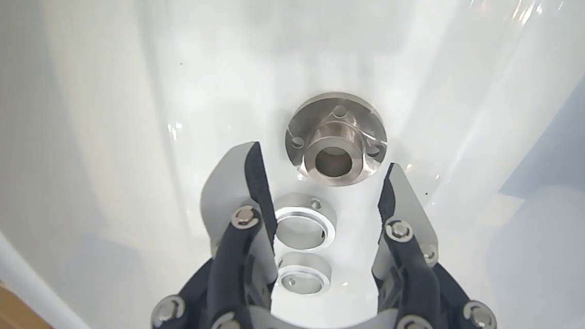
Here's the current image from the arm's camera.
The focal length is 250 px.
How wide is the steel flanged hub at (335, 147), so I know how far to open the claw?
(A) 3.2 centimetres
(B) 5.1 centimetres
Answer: B
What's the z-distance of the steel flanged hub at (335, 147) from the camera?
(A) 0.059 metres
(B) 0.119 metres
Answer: B
